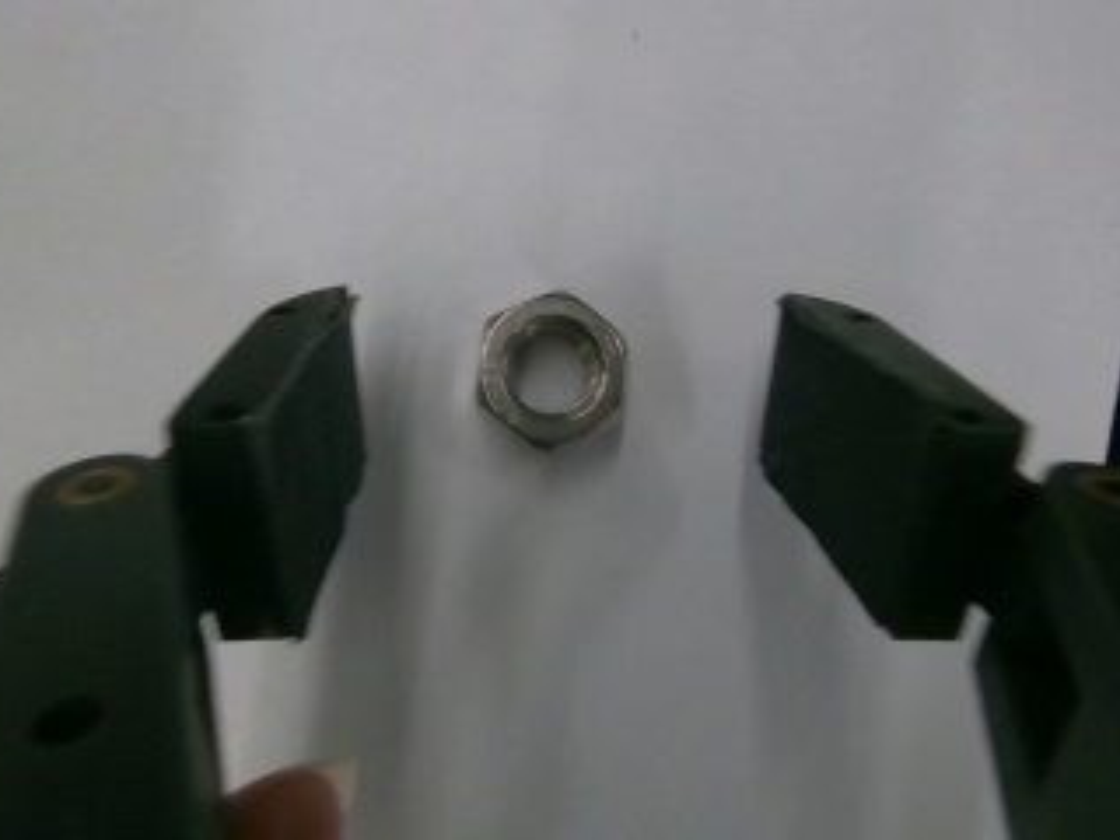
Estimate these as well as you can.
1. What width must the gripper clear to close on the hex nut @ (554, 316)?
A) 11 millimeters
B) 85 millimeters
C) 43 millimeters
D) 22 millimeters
D
